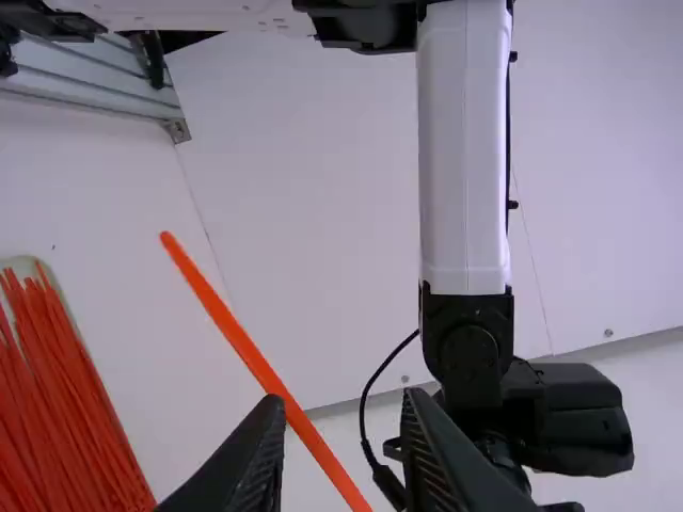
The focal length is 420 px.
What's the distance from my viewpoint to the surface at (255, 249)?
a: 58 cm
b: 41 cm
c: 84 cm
c: 84 cm
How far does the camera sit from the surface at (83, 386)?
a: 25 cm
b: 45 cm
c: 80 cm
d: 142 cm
b: 45 cm
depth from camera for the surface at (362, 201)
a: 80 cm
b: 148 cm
a: 80 cm
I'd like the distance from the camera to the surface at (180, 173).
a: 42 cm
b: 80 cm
b: 80 cm
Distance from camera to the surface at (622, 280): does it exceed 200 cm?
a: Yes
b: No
b: No
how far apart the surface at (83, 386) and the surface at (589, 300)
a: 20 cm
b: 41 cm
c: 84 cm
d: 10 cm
c: 84 cm
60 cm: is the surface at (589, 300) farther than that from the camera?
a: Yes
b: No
a: Yes
